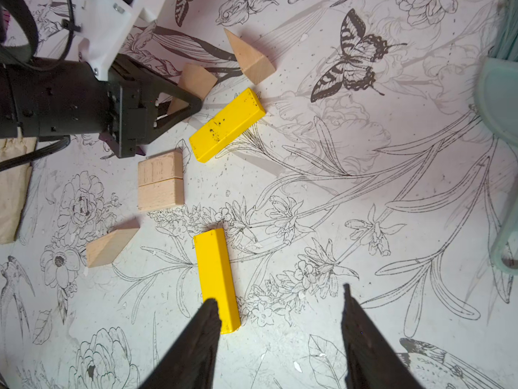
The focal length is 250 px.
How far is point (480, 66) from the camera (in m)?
0.196
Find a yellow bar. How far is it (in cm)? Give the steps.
Location: (210, 241)
Edges: (200, 285), (232, 279)
Apparent size = sqrt((232 - 200)^2 + (285 - 279)^2) = 33 px
Actual size ≈ 3.3 cm
Distance from the camera = focal length * actual size / apparent size = 250 * 3.3 / 33 = 25.0 cm
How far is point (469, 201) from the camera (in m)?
0.187
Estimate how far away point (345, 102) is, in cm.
23.4
